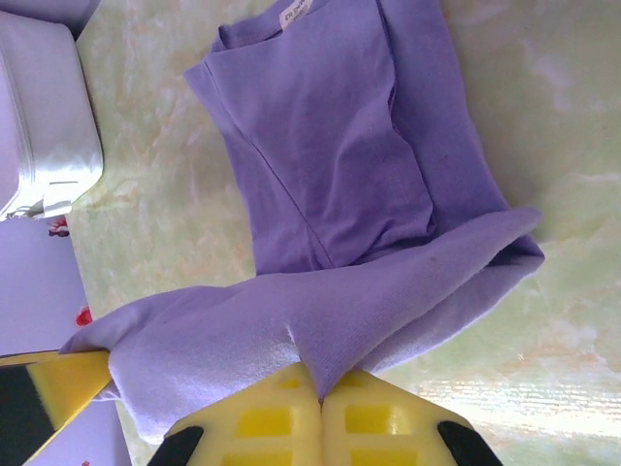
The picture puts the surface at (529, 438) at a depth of 8.5 in.
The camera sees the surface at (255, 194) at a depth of 12.3 in.
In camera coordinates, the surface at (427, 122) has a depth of 8.4 in.
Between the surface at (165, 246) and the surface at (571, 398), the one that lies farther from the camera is the surface at (165, 246).
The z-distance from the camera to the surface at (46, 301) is 26.0 in.
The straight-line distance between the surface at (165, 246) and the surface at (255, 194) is 7.3 in.
